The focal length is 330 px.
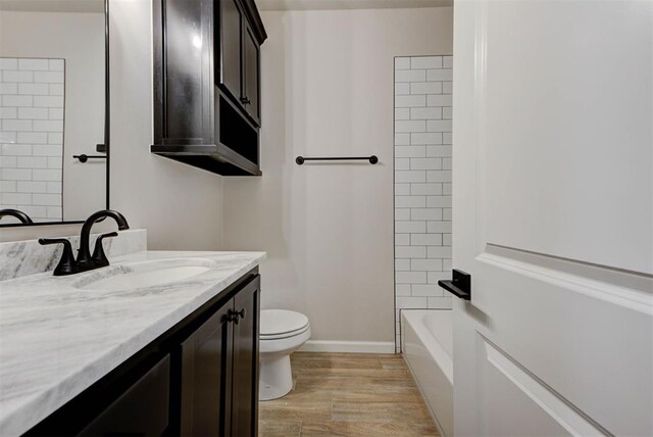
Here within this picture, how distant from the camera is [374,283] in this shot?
2482mm

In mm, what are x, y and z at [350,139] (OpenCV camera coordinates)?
(181, -596, 2467)

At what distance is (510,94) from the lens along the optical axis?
0.66 metres

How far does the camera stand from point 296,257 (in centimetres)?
249

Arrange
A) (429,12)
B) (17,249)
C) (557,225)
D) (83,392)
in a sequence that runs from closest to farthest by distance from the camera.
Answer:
(83,392), (557,225), (17,249), (429,12)

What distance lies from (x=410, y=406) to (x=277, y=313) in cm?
95

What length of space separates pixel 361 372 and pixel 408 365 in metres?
0.32

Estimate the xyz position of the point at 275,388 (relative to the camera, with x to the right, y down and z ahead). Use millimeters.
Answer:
(-287, 965, 1859)

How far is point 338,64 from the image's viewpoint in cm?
246

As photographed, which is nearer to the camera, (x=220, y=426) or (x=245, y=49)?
(x=220, y=426)

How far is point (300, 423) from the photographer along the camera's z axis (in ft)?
5.37

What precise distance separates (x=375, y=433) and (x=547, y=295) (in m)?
1.37

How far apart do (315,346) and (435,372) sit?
108cm

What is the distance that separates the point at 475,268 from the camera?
0.81 meters

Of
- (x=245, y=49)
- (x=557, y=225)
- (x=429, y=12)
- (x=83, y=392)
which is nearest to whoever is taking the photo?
(x=83, y=392)

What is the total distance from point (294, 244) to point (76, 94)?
5.32ft

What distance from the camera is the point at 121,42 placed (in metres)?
1.39

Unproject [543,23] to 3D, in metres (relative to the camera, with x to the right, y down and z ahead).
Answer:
(0.37, -0.33, 0.56)

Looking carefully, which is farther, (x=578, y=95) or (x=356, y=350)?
(x=356, y=350)

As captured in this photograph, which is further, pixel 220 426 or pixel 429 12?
pixel 429 12

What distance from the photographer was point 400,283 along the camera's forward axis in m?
2.47

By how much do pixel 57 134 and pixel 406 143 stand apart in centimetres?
205

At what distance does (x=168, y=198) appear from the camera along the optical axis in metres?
1.71
